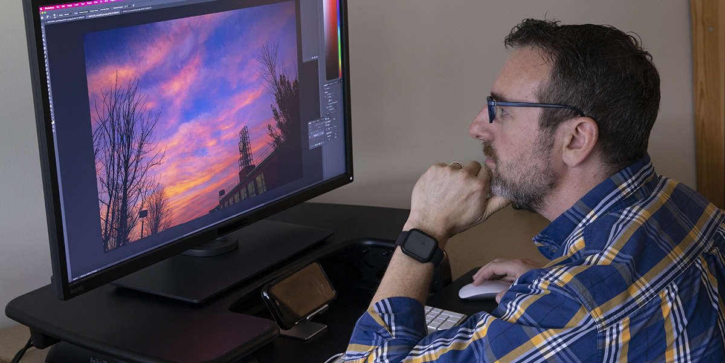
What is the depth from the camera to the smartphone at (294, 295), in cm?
107.7
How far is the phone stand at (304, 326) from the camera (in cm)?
107.9
